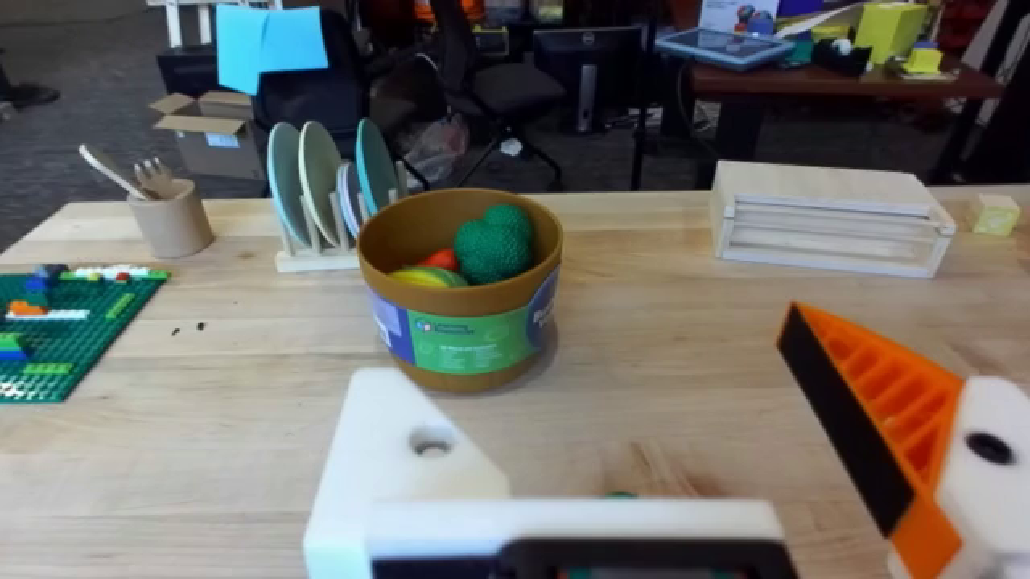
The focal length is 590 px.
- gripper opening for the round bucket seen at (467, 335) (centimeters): 11.7
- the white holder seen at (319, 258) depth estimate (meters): 0.537
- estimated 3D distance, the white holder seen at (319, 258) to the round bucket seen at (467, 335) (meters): 0.237
